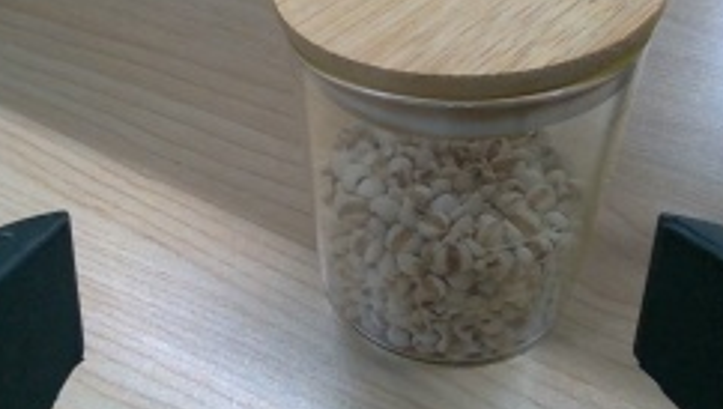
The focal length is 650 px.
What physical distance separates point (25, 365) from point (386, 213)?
6.7 centimetres

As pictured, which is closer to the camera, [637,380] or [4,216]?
[637,380]

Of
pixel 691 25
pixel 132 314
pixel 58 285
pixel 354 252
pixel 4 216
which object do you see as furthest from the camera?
pixel 691 25

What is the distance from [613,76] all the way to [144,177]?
14.7 centimetres

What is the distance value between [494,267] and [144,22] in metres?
0.207

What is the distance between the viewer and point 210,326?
0.164 m

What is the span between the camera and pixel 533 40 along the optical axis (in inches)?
3.91

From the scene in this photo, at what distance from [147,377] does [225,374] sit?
0.019 metres

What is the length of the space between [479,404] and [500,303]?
2.6 cm

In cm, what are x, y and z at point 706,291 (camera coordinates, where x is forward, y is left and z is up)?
(8.8, -4.4, -1.1)

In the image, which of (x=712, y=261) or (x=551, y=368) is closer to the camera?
(x=712, y=261)

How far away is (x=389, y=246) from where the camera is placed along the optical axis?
12.8cm

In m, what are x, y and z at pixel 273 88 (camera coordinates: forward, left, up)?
(0.232, 0.032, 0.042)

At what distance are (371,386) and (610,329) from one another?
5.8cm

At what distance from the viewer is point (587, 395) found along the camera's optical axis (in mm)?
147

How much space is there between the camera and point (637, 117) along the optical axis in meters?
0.210

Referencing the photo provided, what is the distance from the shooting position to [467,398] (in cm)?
14.7

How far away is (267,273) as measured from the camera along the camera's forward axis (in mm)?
175

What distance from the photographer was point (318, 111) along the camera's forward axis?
11.8cm

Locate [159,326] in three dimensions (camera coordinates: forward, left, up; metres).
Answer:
(0.164, 0.053, -0.032)

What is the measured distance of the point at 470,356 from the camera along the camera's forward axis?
0.490ft

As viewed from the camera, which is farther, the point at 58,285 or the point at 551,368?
the point at 551,368

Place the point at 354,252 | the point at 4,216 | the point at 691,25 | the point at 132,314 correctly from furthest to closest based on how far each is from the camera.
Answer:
the point at 691,25 > the point at 4,216 > the point at 132,314 > the point at 354,252
